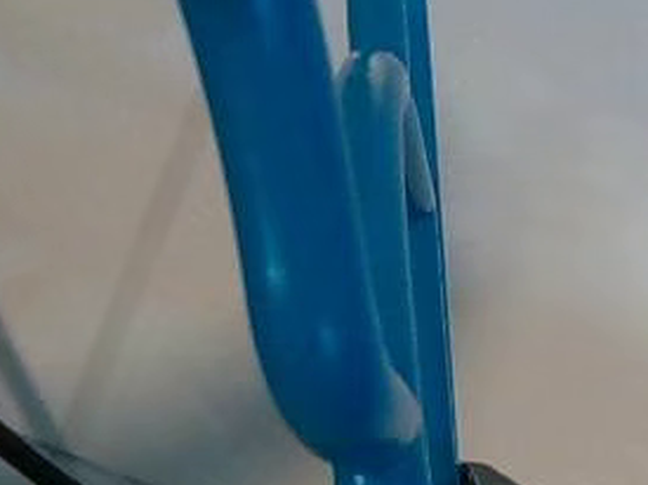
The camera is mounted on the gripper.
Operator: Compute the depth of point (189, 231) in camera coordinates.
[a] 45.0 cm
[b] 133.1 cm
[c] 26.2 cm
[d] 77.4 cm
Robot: d
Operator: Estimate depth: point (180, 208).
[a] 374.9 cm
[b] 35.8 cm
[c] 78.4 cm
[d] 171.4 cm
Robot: c
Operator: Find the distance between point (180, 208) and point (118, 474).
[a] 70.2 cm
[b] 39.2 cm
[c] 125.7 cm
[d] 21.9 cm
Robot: d
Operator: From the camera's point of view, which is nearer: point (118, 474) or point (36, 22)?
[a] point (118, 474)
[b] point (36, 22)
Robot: a
